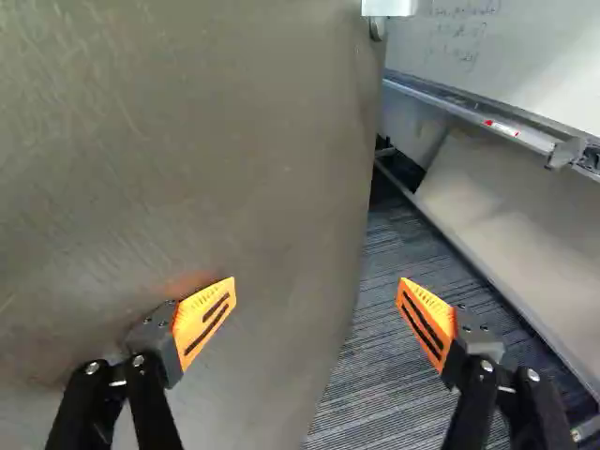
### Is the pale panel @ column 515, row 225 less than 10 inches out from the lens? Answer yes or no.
No

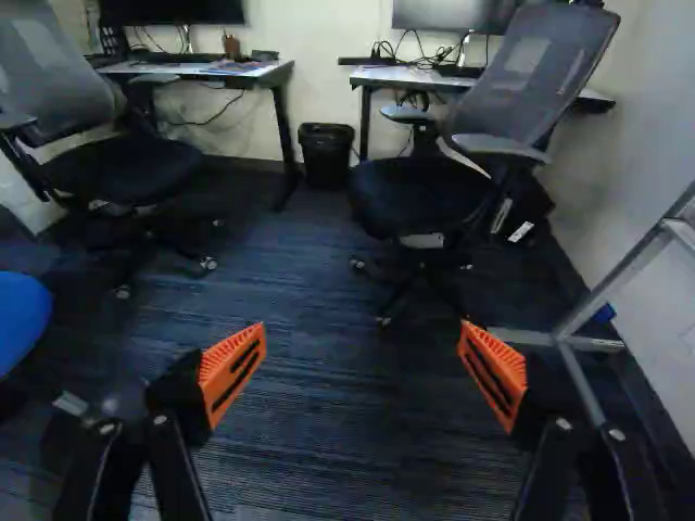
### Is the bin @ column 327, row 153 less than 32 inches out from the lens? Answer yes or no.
No

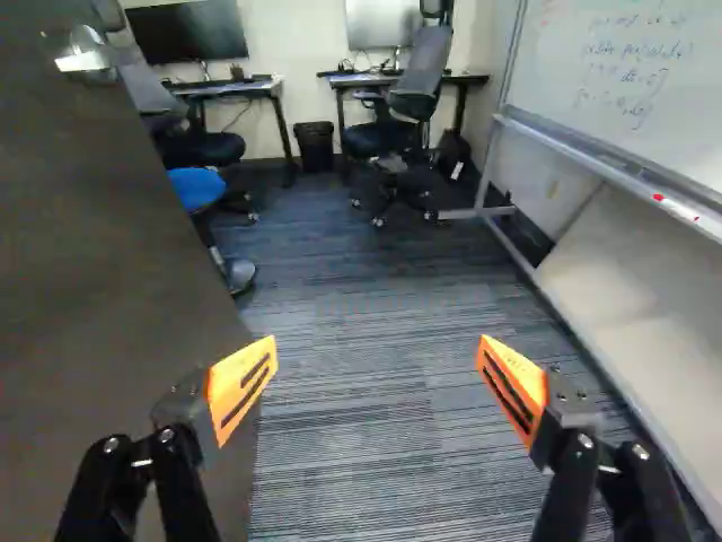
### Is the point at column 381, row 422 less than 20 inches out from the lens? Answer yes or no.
No

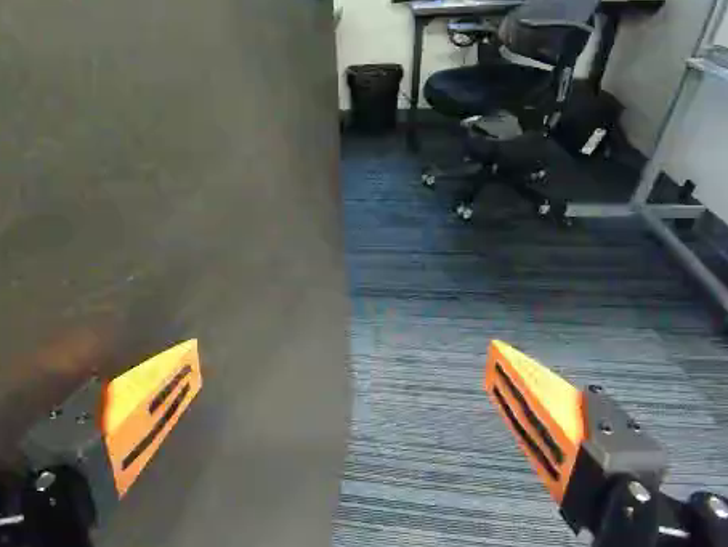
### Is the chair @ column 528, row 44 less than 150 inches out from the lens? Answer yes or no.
Yes

